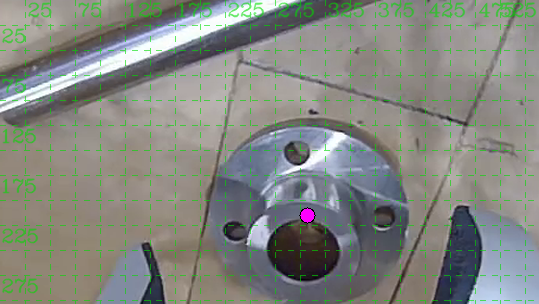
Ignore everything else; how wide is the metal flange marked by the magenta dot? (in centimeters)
5.4
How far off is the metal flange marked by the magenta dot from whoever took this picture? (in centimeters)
14.8
